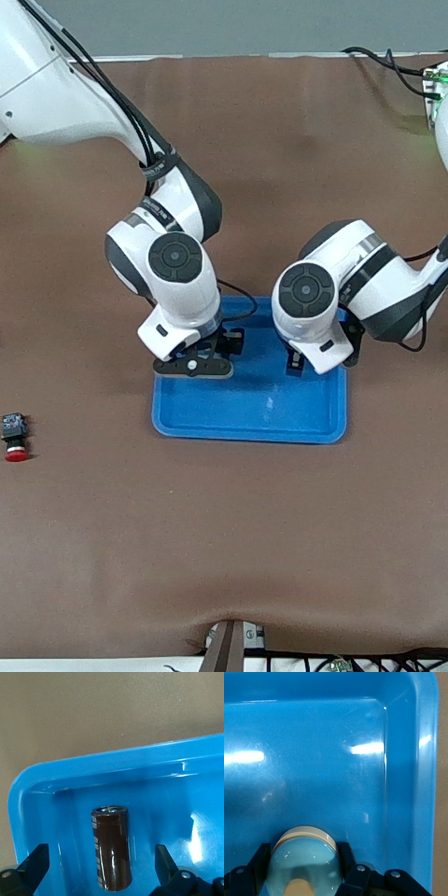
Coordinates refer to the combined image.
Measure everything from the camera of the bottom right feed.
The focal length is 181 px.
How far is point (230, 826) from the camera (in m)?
0.160
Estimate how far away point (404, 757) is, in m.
0.127
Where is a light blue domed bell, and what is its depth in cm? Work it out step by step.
Pixel: (305, 863)
Opposite edges: (269, 861), (339, 861)
Span in the image = 339 - 269 = 70 px
Actual span: about 5.2 cm
Depth = focal length * actual span / span in the image = 181 * 5.2 / 70 = 13.4 cm
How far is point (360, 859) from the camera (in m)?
0.154
